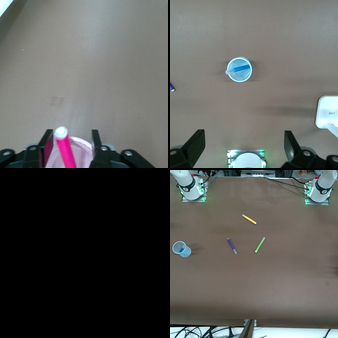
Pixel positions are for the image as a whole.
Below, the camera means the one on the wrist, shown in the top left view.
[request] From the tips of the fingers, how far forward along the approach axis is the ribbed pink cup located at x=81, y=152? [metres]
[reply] 0.029 m
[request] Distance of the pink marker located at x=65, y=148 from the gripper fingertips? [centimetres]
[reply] 1.6 cm
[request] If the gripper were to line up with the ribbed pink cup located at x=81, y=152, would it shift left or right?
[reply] right
